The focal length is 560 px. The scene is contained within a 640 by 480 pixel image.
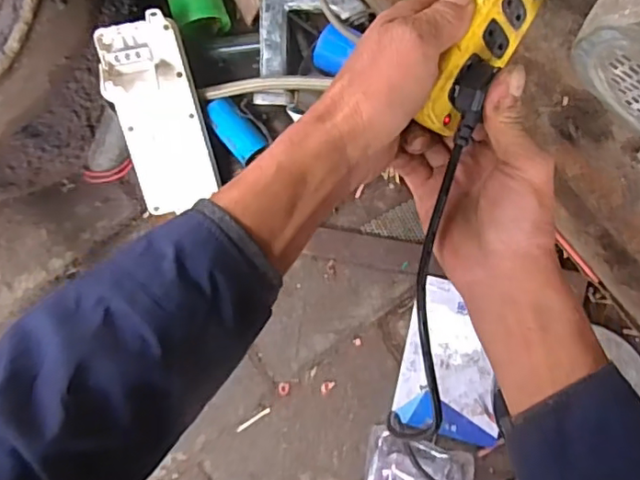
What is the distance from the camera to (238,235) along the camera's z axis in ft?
0.891

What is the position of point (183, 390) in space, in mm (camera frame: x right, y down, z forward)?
(-58, 64, 272)

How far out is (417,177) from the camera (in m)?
0.374

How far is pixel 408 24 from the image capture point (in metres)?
0.273

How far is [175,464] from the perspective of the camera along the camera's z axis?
0.667 metres

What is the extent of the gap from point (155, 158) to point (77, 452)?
1.306ft

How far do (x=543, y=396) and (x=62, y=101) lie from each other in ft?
1.715

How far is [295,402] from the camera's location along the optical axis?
2.078 ft

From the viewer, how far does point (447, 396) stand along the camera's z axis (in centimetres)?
58.0

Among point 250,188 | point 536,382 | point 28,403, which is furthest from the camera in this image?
point 536,382

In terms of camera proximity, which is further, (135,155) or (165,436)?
(135,155)

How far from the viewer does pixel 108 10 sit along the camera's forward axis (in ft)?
1.917

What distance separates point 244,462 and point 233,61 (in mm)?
433

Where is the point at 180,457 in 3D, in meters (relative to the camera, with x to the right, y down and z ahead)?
(-0.141, 0.226, 0.666)

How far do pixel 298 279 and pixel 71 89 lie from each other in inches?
11.70

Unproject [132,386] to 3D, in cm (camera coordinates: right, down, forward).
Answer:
(-7.3, 5.7, 25.1)

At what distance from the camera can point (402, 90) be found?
27.3 cm

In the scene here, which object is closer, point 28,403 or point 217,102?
point 28,403

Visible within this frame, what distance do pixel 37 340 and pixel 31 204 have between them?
0.510 m

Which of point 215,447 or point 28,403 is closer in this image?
point 28,403

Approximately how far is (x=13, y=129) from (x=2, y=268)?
8.05 inches

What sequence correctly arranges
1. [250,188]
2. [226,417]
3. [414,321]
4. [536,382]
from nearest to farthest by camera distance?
[250,188]
[536,382]
[414,321]
[226,417]

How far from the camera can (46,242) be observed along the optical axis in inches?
27.82
